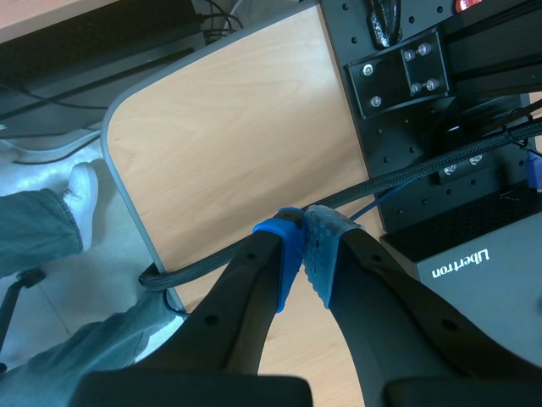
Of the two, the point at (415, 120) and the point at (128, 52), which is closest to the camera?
point at (415, 120)
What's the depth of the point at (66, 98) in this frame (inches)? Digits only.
20.5
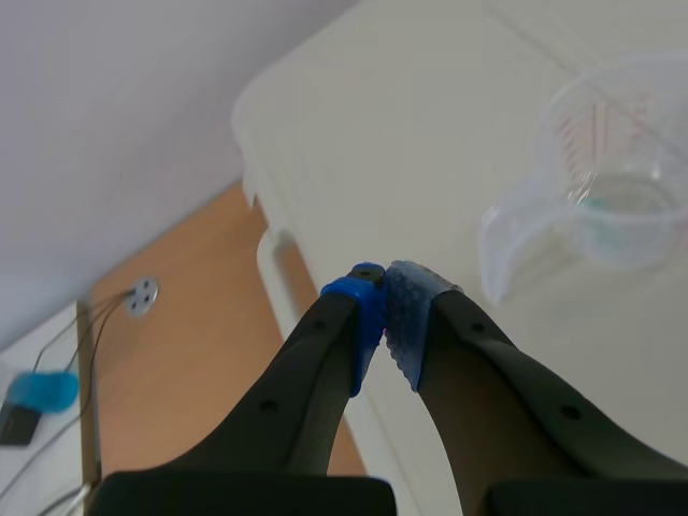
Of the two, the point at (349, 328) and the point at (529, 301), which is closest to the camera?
point at (349, 328)
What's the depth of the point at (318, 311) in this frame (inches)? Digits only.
4.0
